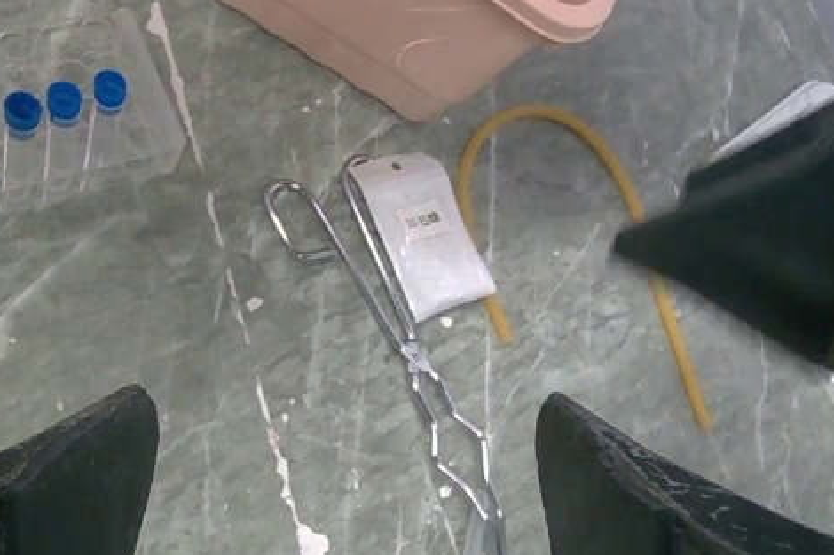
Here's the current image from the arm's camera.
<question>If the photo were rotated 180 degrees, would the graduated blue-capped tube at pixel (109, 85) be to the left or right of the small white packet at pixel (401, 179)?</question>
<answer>right</answer>
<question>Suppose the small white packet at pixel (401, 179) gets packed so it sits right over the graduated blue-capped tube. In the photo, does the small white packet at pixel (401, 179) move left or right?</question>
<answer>left</answer>
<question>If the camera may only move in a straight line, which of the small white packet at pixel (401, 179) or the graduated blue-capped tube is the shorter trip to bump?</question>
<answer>the graduated blue-capped tube</answer>
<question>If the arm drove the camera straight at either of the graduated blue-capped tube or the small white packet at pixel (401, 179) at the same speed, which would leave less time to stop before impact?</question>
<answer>the graduated blue-capped tube</answer>
